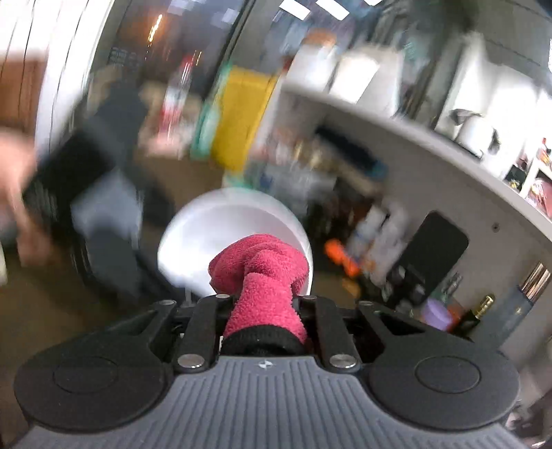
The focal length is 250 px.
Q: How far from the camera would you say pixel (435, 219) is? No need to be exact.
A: About 11in.
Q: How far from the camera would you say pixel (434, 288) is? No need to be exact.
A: About 11in.
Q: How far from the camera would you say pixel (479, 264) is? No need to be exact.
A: About 12in.
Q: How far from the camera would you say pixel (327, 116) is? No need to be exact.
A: About 21in.
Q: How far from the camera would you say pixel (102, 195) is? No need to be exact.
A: About 6in.
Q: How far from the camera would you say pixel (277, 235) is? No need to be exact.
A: About 9in.
